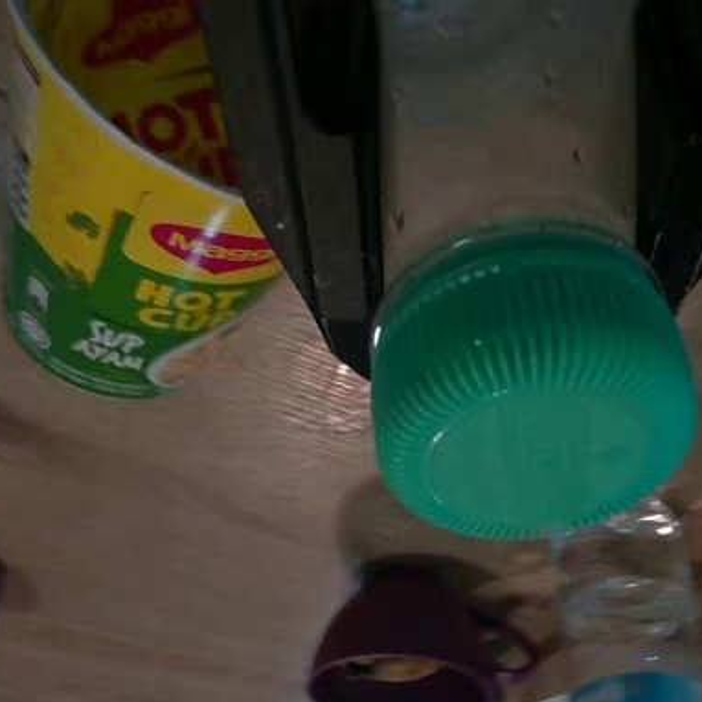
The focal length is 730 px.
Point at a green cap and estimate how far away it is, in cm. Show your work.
Pixel: (535, 394)
Edges: (373, 411), (685, 346)
Span in pixels = sqrt((685 - 373)^2 + (411 - 346)^2) = 319 px
Physical span: about 2.9 cm
Distance = focal length * physical span / span in pixels = 730 * 2.9 / 319 = 6.6 cm
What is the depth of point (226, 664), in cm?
51.2
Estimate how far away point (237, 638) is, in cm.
48.1
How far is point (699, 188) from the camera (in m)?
0.068
